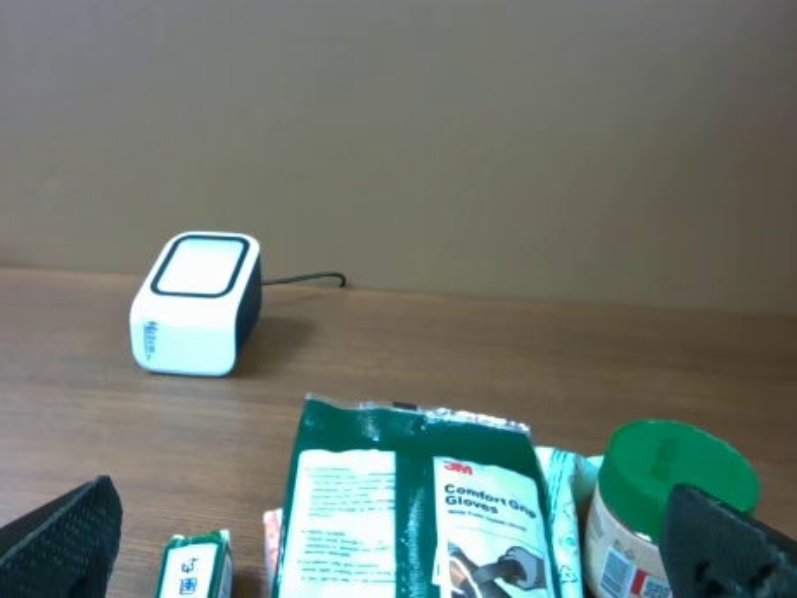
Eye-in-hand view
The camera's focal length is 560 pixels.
**Question:** hmm, the packet at (417, 538)... left of my hand or right?
**Answer:** Right.

**Question:** Tell me how far into the scene the packet at (417, 538) sits, measured from the camera. [millimetres]
**Answer:** 256 millimetres.

